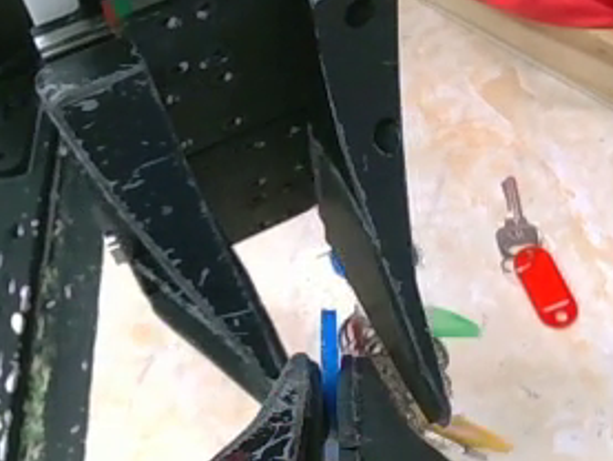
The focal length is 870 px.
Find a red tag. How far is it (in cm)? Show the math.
Position in the image: (536, 271)
Edge pixels: (524, 248), (565, 324)
Size in the image = √((565 - 524)² + (324 - 248)²) = 86 px
Physical size ≈ 4.7 cm
Depth = focal length · physical size / size in the image = 870 · 4.7 / 86 = 47.5 cm
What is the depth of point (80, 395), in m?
0.47
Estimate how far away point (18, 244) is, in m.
0.50
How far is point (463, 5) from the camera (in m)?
0.55
